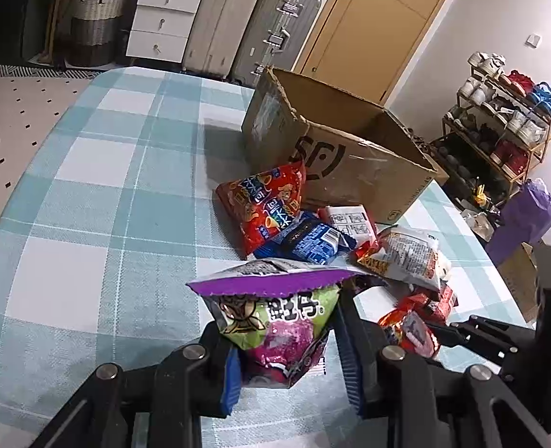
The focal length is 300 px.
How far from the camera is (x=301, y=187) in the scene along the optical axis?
1.033ft

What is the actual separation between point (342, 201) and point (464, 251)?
0.331 metres

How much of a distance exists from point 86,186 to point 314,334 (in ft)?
0.994

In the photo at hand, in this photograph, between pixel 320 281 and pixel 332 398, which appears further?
pixel 332 398

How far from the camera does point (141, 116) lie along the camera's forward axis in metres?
0.414

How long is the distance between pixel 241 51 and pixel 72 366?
208.0cm

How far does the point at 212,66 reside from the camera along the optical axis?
1822 mm

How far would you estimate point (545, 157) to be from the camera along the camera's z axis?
139.9cm

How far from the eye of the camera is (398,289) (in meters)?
0.359

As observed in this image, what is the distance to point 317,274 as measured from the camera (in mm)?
106

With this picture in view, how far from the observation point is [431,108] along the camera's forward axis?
2246mm

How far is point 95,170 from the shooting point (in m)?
0.304

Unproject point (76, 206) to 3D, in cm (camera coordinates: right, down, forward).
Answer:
(-21.0, -1.9, 26.0)

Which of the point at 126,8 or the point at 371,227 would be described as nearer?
the point at 371,227

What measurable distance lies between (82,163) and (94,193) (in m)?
0.058

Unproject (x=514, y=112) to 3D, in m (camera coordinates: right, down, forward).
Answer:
(1.551, -0.745, 1.367)

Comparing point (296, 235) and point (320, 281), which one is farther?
point (296, 235)
